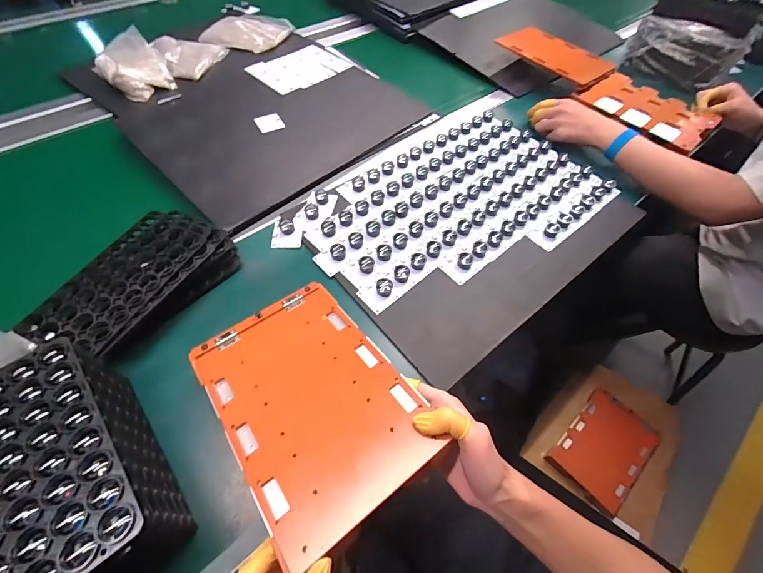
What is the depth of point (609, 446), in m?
0.846
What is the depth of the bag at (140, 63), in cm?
73.4
